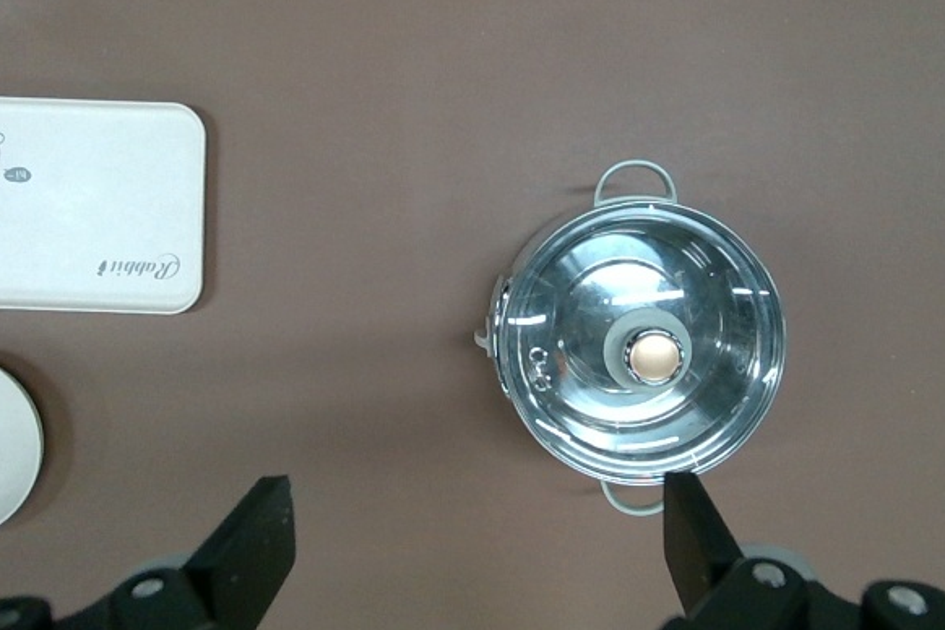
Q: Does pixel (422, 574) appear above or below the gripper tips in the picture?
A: below
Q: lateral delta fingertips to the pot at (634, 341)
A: right: 9.9 centimeters
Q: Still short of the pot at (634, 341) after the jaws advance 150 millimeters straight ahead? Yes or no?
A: yes
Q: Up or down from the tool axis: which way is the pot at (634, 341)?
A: down
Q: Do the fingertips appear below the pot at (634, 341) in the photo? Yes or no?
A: yes
